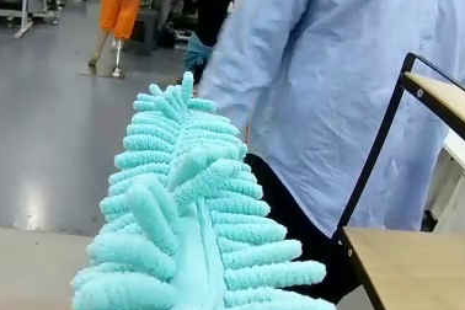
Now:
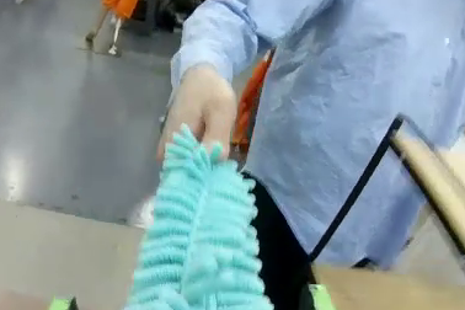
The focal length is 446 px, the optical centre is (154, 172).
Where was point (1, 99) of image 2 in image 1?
[11, 131]
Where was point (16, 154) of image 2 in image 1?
[31, 184]
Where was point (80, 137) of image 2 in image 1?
[93, 160]
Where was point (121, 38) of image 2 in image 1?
[123, 60]
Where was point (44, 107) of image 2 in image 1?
[55, 135]
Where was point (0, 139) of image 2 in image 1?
[13, 170]
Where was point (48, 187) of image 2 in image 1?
[68, 212]
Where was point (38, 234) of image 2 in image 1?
[61, 259]
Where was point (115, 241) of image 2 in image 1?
hidden
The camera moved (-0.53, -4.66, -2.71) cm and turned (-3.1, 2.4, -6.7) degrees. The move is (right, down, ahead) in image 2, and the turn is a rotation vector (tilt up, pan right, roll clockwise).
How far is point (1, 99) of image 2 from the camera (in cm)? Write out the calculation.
Same point in image 1: (11, 131)
Lens distortion: too large to triangulate
Depth ≈ 250.2 cm
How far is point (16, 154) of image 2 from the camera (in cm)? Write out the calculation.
Same point in image 1: (31, 184)
Lens distortion: too large to triangulate
Depth ≈ 214.0 cm
